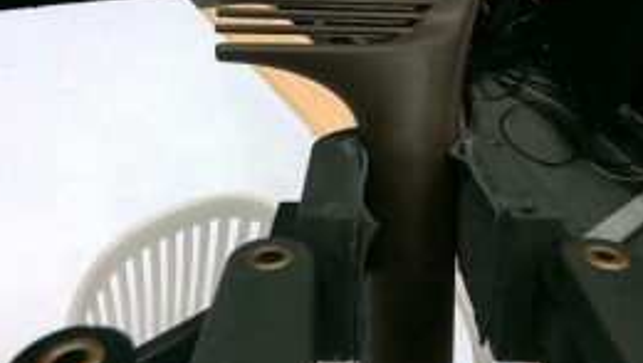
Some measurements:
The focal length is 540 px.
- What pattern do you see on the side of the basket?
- Its side has a row of narrow upright slots.
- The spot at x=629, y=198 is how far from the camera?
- About 58.1 in
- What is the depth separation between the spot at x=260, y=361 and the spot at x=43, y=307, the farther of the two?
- About 8.3 in
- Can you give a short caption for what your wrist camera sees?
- A robot gripper holds a dark brown pronged object above a white surface with a basket on it.
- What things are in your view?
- Gripper jaws, a dark brown pronged object, a white basket, a white surface, cables
